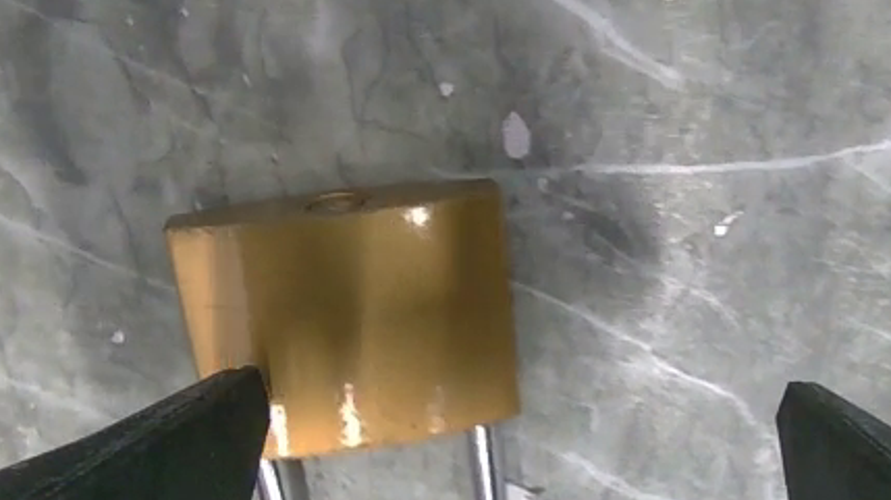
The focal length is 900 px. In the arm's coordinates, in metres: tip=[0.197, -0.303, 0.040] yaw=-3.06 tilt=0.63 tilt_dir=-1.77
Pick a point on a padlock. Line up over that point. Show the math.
Padlock: pixel (343, 285)
Going straight down, the gripper lands at: (512, 371)
Error right in the image ≈ -0.028 m
Error up in the image ≈ 0.018 m
Image right, in the arm's axes = (cos(yaw), sin(yaw)) = (cos(-3.06), sin(-3.06)) = (-0.997, -0.082)
Image up, in the arm's axes = (-sin(yaw), cos(yaw)) = (0.082, -0.997)
Move = error right * image right + error up * image up = -0.028 * (-0.997, -0.082) + 0.018 * (0.082, -0.997) = (0.029, -0.016) m
New position = tip + move = (0.197, -0.303) + (0.029, -0.016) = (0.226, -0.319) m
Distance to move = sqrt(0.029^2 + (-0.016)^2) = 0.033 m
Lined up before the move (within 0.02 m)? 0.033 >= 0.02, so no
